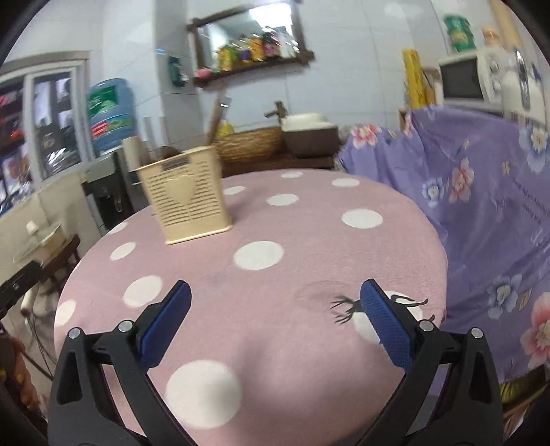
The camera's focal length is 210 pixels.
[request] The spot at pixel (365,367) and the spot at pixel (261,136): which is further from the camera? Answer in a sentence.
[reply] Between the spot at pixel (365,367) and the spot at pixel (261,136), the object deeper in the scene is the spot at pixel (261,136).
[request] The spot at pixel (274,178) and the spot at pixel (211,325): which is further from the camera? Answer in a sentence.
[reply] Between the spot at pixel (274,178) and the spot at pixel (211,325), the object deeper in the scene is the spot at pixel (274,178).
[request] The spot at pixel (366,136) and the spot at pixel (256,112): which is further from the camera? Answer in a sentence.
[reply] Between the spot at pixel (366,136) and the spot at pixel (256,112), the object deeper in the scene is the spot at pixel (256,112).
